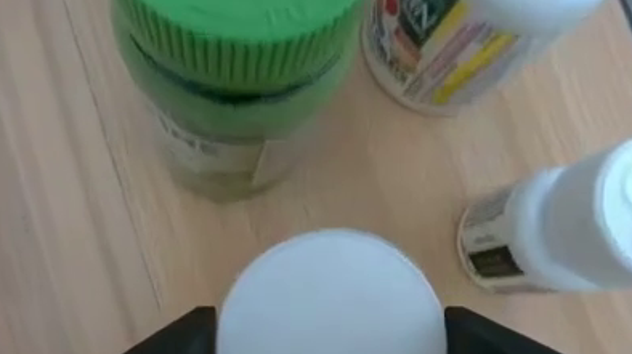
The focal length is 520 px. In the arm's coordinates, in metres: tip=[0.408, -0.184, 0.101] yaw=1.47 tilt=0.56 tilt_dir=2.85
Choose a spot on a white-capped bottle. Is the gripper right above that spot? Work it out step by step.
White-capped bottle: pixel (331, 346)
Where the gripper would land: (337, 325)
Gap right in the image ≈ -0.003 m
Gap up in the image ≈ -0.004 m
Image right, in the arm's axes = (cos(yaw), sin(yaw)) = (cos(1.47), sin(1.47)) = (0.101, 0.995)
Image up, in the arm's axes = (-sin(yaw), cos(yaw)) = (-0.995, 0.101)
Move = gap right × image right + gap up × image up = -0.003 × (0.101, 0.995) + (-0.004) × (-0.995, 0.101) = (0.004, -0.003) m
Target = tip + move = (0.408, -0.184) + (0.004, -0.003) = (0.412, -0.187) m
Distance to move = √(0.004² + (-0.003)²) = 0.005 m
Lined up (within 0.02 m)? 0.005 < 0.02, so yes
